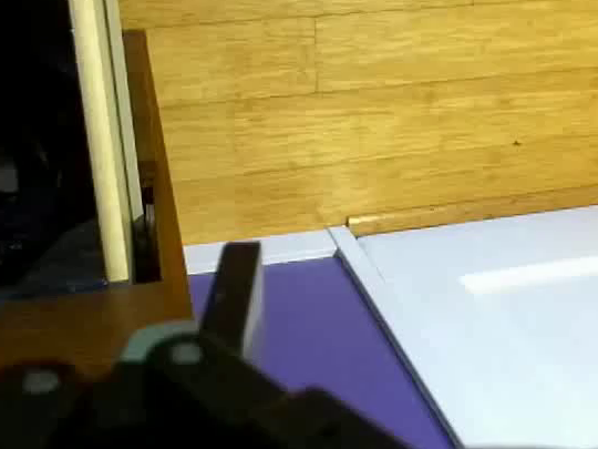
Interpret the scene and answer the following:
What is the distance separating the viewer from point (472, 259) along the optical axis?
1463mm

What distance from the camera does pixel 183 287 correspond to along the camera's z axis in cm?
47.4

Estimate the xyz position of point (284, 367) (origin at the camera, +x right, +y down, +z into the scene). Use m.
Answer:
(-0.020, 0.202, 1.165)

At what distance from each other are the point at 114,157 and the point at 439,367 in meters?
0.774

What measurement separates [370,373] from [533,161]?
691mm

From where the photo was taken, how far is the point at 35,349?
401 mm

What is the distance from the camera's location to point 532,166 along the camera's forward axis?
161.8 cm

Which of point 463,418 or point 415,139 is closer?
point 463,418

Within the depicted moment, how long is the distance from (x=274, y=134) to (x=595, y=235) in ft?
2.115

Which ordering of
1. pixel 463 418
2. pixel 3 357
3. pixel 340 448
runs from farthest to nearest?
pixel 463 418, pixel 3 357, pixel 340 448

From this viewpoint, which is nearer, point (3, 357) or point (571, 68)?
point (3, 357)

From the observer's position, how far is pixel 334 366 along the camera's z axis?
115.4 centimetres

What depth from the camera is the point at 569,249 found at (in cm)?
148.7

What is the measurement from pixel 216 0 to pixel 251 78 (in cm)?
14.8

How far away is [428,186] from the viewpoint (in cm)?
158.3

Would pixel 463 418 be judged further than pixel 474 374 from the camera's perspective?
No

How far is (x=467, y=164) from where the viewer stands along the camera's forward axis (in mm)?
1584

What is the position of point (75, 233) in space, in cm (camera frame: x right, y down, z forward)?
(-16.0, 0.6, 59.2)

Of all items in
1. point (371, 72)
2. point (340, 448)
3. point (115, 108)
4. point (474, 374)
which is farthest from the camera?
point (371, 72)

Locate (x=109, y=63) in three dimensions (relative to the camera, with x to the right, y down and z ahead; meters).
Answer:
(-0.105, -0.089, 0.449)

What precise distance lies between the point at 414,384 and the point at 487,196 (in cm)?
62.6

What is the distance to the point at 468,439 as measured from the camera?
0.982 m

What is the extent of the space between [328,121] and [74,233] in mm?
948
